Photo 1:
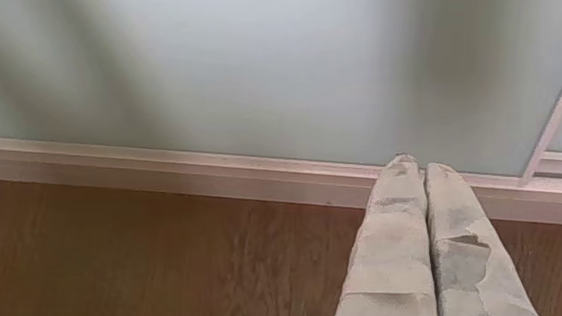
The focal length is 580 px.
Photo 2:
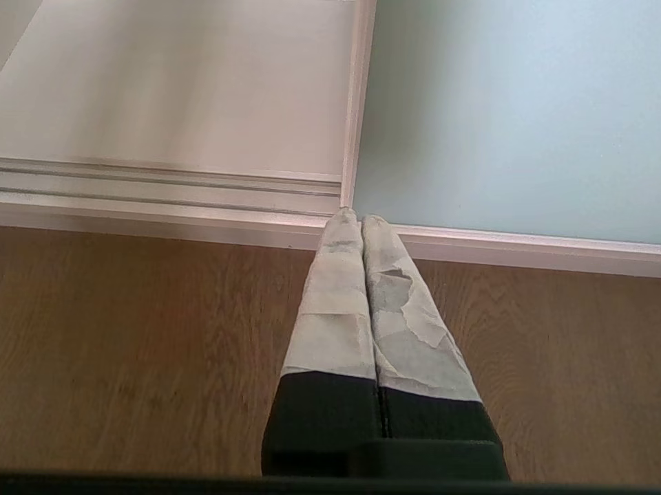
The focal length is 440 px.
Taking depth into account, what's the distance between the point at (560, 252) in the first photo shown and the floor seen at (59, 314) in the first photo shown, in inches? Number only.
25.1
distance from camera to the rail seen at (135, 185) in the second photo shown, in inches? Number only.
28.9
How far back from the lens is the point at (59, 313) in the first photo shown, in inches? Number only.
29.0
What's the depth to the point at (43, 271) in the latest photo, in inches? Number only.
28.8
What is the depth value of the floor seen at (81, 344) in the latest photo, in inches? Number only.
26.9
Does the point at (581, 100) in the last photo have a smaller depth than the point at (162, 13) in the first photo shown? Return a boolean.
true
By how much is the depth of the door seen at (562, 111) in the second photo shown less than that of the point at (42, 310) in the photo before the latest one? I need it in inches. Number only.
10.5
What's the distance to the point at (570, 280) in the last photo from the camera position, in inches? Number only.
30.5
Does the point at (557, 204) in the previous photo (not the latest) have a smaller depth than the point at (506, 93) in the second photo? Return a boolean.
false
